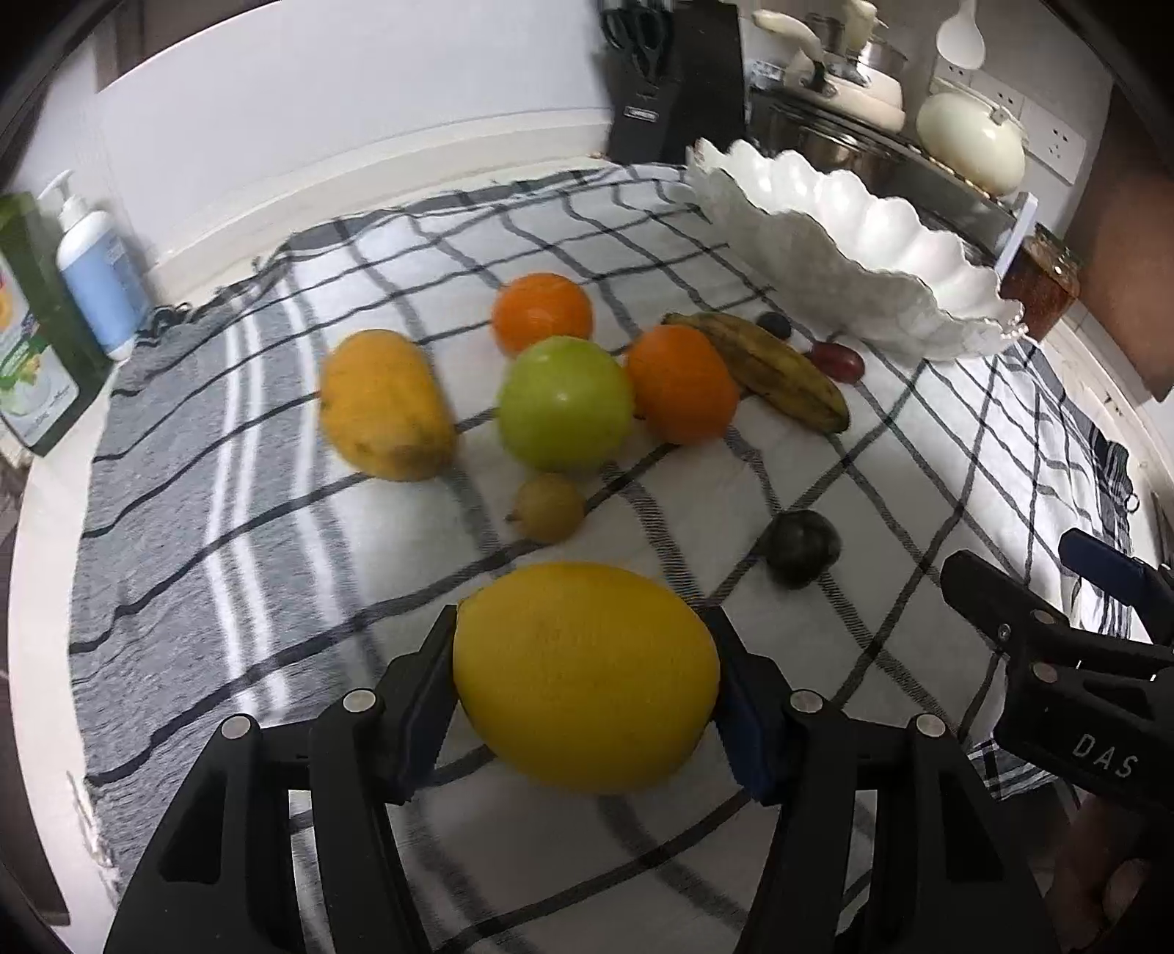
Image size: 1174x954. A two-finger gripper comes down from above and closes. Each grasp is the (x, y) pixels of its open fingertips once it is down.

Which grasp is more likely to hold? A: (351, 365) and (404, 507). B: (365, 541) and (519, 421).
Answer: A

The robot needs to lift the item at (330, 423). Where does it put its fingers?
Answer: [[308, 454], [463, 389]]

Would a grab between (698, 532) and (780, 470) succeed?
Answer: No

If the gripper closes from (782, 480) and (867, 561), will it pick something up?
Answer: No

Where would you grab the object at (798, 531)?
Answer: [[749, 508], [836, 601]]

